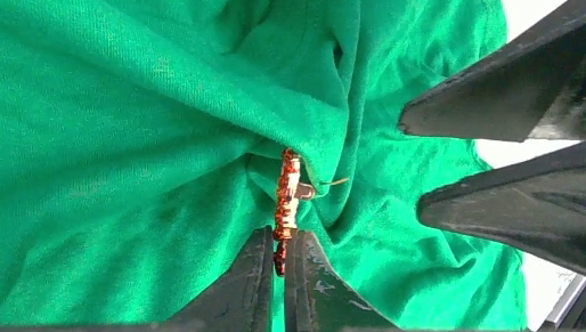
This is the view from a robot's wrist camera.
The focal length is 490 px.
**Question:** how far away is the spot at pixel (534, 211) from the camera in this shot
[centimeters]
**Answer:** Roughly 14.7 cm.

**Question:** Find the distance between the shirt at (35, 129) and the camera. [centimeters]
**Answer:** The camera is 13.7 cm from the shirt at (35, 129).

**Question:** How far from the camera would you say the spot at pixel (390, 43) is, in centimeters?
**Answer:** It's 22.9 cm away.

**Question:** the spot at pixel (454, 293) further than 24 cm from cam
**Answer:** Yep.

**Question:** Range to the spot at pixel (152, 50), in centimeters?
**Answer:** I'd say 14.0 cm.

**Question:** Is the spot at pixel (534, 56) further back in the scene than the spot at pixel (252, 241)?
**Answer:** Yep.

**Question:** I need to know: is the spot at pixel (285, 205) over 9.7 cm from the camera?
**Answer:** Yep.

